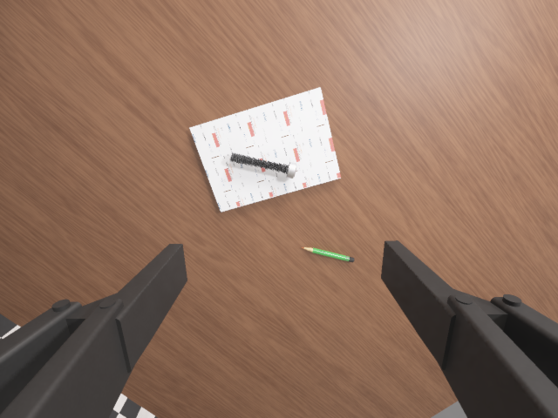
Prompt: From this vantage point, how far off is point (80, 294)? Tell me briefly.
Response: The depth is 50.6cm.

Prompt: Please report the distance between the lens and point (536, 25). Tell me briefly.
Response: It's 38.6cm away.

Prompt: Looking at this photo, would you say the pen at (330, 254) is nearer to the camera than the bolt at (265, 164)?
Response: no

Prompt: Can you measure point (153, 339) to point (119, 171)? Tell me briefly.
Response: Around 33.2cm.

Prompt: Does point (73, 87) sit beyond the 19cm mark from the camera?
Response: yes

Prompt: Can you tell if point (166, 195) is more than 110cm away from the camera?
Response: no

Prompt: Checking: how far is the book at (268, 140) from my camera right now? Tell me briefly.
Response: About 41.8cm from the camera.

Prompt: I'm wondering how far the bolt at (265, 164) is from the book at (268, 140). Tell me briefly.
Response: About 3.8cm.

